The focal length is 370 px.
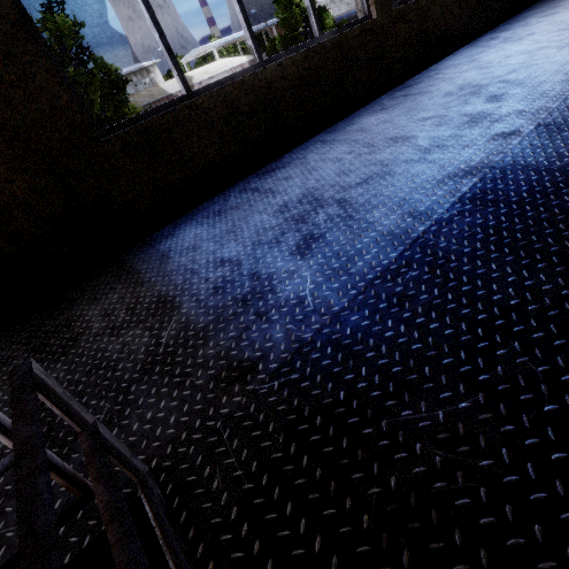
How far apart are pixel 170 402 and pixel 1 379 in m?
1.44

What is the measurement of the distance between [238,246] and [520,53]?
432cm

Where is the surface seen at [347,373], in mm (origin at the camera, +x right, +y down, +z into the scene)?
(247, 336, 1431)

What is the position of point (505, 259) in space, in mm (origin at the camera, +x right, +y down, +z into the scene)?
(983, -114, 1569)

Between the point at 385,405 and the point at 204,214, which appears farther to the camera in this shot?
the point at 204,214

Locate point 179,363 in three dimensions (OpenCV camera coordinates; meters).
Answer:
(-0.51, 0.38, 1.88)

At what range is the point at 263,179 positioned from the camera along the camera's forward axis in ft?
12.3

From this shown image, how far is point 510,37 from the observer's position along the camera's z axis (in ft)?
16.2

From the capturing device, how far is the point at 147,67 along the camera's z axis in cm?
4131

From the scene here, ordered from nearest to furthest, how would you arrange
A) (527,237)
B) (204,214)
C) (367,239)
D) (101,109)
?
(527,237) < (367,239) < (204,214) < (101,109)

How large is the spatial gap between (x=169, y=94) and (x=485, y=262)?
84.8ft

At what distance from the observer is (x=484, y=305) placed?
4.66 ft

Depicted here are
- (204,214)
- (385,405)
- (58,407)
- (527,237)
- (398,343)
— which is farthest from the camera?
(204,214)

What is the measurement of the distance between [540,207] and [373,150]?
5.97ft

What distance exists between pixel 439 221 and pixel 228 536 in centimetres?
172

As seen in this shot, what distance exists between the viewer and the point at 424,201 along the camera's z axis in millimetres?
2211

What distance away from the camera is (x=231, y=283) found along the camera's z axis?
2.31m

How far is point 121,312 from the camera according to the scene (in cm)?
255

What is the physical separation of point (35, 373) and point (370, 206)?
6.62 ft

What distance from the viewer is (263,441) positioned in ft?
4.41

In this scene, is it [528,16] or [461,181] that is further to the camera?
[528,16]

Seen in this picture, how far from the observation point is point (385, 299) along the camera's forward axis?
1665mm

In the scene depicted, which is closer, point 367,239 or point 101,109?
point 367,239
